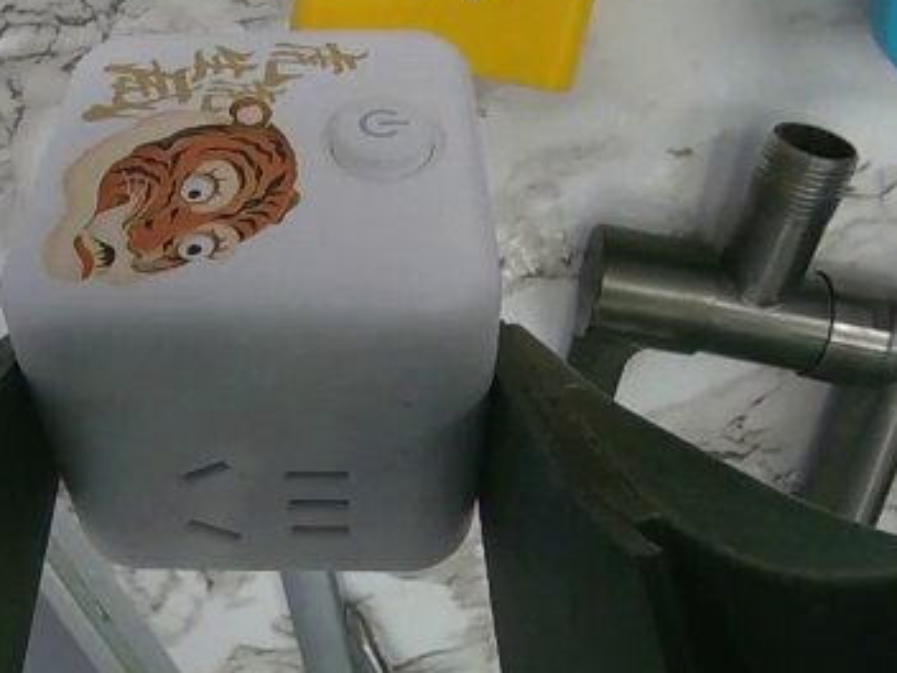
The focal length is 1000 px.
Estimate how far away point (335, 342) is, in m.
0.106
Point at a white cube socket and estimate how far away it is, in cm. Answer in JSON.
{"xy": [251, 271], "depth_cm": 10.8}
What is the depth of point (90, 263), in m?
0.110
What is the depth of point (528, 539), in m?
0.111
